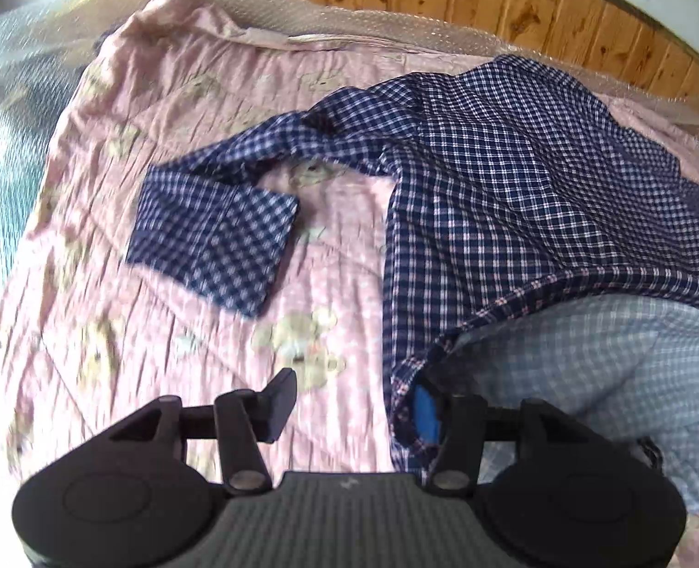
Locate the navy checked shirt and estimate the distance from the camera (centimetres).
[523, 170], 28 centimeters
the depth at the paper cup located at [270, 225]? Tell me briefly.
There isn't a paper cup in this view.
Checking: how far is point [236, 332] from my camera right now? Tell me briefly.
It's 22 centimeters away.
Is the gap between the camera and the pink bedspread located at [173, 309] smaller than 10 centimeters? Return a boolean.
False
